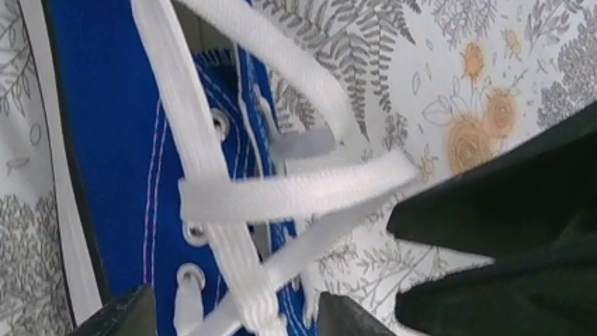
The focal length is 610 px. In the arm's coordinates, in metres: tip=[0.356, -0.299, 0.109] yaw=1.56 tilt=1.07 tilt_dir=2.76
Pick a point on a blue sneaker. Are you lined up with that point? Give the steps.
Blue sneaker: at (214, 201)
Going straight down, the gripper lands at: (98, 300)
Error right in the image ≈ -0.012 m, after correcting for the viewing angle (in raw pixels, the point is right of the landing spot)
Error up in the image ≈ 0.024 m
Image right, in the arm's axes = (cos(yaw), sin(yaw)) = (cos(1.56), sin(1.56)) = (0.011, 1.000)
Image up, in the arm's axes = (-sin(yaw), cos(yaw)) = (-1.000, 0.011)
Move = error right × image right + error up × image up = -0.012 × (0.011, 1.000) + 0.024 × (-1.000, 0.011) = (-0.024, -0.012) m
New position = tip + move = (0.356, -0.299) + (-0.024, -0.012) = (0.332, -0.311) m
Length of the move = √((-0.024)² + (-0.012)²) = 0.027 m
Lined up (within 0.02 m)? 0.027 ≥ 0.02, so no
